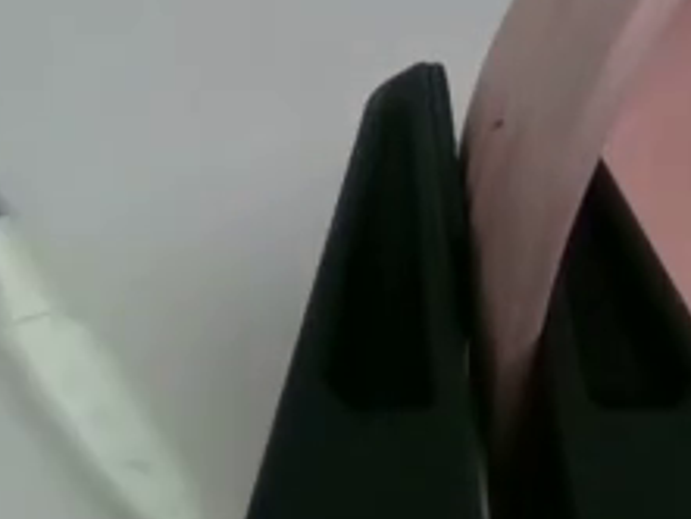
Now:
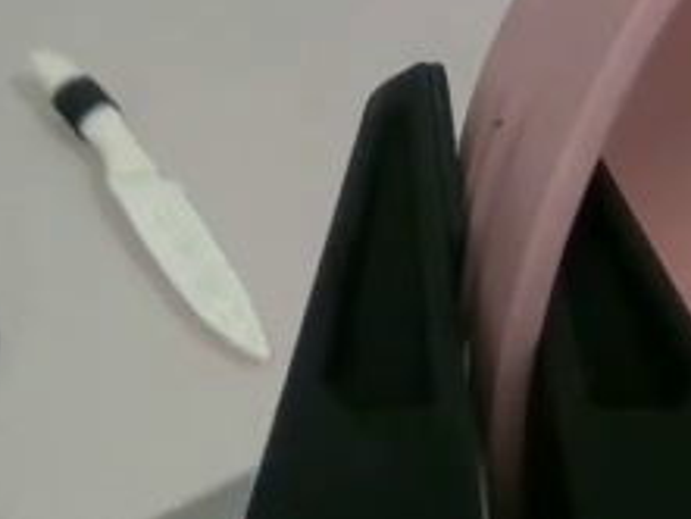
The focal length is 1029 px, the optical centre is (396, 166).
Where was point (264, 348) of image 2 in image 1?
out of view
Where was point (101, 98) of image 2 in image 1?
out of view
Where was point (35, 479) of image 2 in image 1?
out of view
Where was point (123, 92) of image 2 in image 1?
[4, 180]
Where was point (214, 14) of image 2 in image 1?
[106, 60]
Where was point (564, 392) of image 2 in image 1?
on the gripper
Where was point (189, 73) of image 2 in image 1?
[83, 150]
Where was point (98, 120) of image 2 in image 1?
out of view
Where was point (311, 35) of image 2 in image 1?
[223, 92]
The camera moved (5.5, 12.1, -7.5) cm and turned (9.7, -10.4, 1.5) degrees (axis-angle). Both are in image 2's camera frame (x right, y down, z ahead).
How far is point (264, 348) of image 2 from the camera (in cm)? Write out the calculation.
Same point in image 1: out of view, so can't triangulate
Depth by eye: about 41.2 cm
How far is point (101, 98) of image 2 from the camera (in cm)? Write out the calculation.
Same point in image 1: out of view, so can't triangulate
Depth by eye: about 49.2 cm
